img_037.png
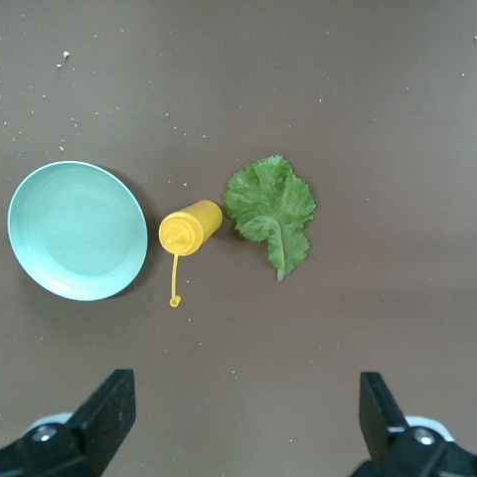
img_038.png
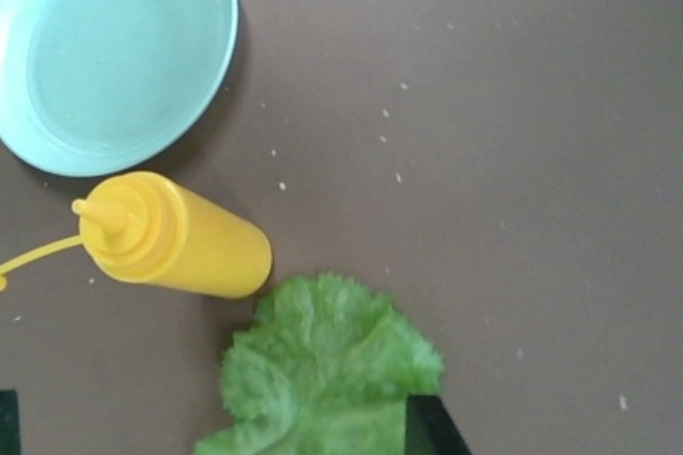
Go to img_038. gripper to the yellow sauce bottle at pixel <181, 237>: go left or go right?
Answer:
left
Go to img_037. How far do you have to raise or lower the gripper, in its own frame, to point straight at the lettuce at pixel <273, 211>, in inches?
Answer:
2.2 up
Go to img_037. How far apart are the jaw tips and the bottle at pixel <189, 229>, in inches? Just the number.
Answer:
10.1
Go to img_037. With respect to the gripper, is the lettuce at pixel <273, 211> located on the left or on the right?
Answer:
right
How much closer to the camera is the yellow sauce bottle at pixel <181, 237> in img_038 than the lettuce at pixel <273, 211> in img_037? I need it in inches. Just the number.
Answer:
10.2
